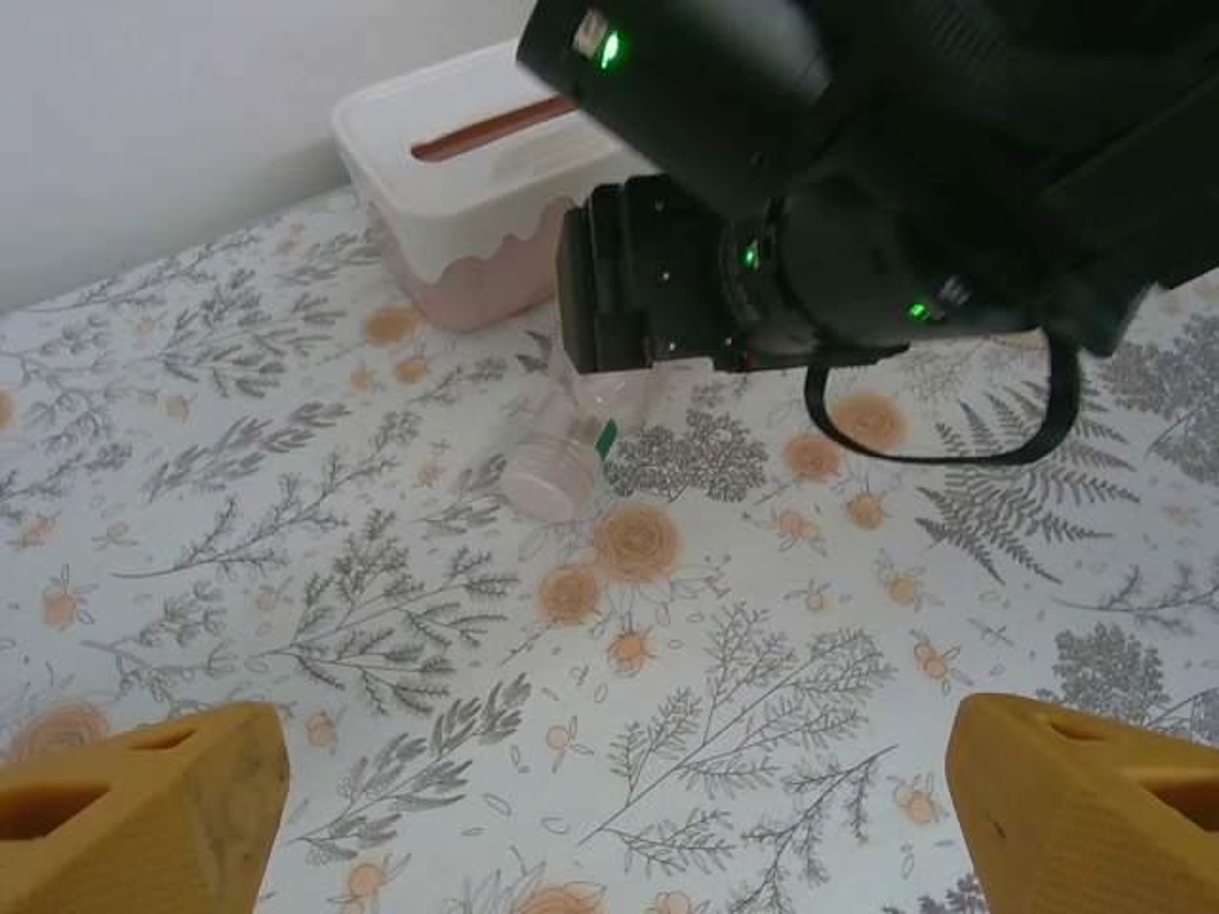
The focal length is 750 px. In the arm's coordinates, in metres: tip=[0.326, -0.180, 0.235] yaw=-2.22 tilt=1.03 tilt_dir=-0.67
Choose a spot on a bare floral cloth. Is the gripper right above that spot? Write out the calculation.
Bare floral cloth: pixel (675, 703)
Where the gripper would land: (609, 883)
Error right in the image ~ 0.029 m
Error up in the image ~ 0.069 m
Image right, in the arm's axes = (cos(yaw), sin(yaw)) = (cos(-2.22), sin(-2.22)) = (-0.605, -0.797)
Image up, in the arm's axes = (-sin(yaw), cos(yaw)) = (0.797, -0.605)
Move = error right * image right + error up * image up = 0.029 * (-0.605, -0.797) + 0.069 * (0.797, -0.605) = (0.037, -0.065) m
Target = tip + move = (0.326, -0.180) + (0.037, -0.065) = (0.363, -0.245) m
Length of the move = sqrt(0.037**2 + (-0.065)**2) = 0.075 m
Lined up (within 0.02 m)? 0.075 >= 0.02, so no
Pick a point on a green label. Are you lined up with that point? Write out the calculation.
Green label: pixel (606, 438)
Where the gripper would land: (609, 883)
Error right in the image ~ 0.001 m
Error up in the image ~ 0.183 m
Image right, in the arm's axes = (cos(yaw), sin(yaw)) = (cos(-2.22), sin(-2.22)) = (-0.605, -0.797)
Image up, in the arm's axes = (-sin(yaw), cos(yaw)) = (0.797, -0.605)
Move = error right * image right + error up * image up = 0.001 * (-0.605, -0.797) + 0.183 * (0.797, -0.605) = (0.145, -0.112) m
Target = tip + move = (0.326, -0.180) + (0.145, -0.112) = (0.471, -0.292) m
Length of the move = sqrt(0.145**2 + (-0.112)**2) = 0.183 m
Lined up (within 0.02 m)? 0.183 >= 0.02, so no
